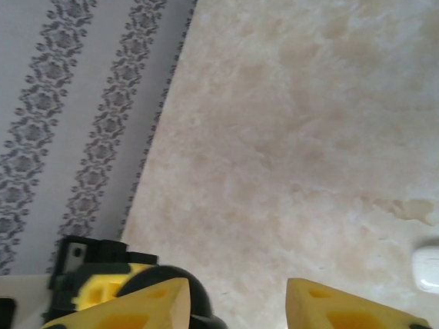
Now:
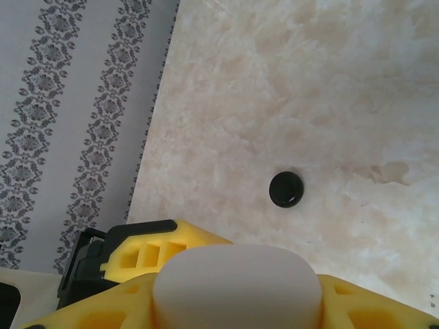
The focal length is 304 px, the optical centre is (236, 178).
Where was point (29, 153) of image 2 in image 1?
[32, 143]
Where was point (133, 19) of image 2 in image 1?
[149, 9]
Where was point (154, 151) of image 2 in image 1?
[162, 150]
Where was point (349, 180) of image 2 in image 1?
[369, 211]
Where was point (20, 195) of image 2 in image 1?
[20, 186]
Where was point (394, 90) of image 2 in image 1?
[425, 125]
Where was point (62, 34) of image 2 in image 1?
[75, 20]
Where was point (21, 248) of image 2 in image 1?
[18, 240]
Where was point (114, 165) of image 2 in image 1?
[119, 160]
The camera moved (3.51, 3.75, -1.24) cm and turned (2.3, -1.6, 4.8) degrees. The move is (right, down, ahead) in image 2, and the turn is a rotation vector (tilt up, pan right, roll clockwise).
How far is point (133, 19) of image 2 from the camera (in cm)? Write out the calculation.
Match in image 1: (149, 9)
Lens distortion: small
With the camera's turn undone = (149, 9) rotated by (-2.3, 1.6, -4.8) degrees = (147, 33)
Shift in x = 147 - 133 = 14 px
Pixels from centre = 147 - 236 = -89 px
Depth = (focal length * move right - pixels from centre * move ahead) / shift = (304 * 3.51 - (-89) * (-1.24)) / 14 = (1067.04 - 110.36) / 14 = 956.68 / 14 = 68.3 cm
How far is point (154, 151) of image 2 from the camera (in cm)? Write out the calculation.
Match in image 1: (162, 150)
Lens distortion: small
With the camera's turn undone = (162, 150) rotated by (-2.3, 1.6, -4.8) degrees = (170, 168)
Shift in y = 168 - 151 = 17 px
Pixels from centre = 168 - 178 = -10 px
Depth = (focal length * move down - pixels from centre * move ahead) / shift = (304 * 3.75 - (-10) * (-1.24)) / 17 = (1140 - 12.4) / 17 = 1127.6 / 17 = 66.3 cm
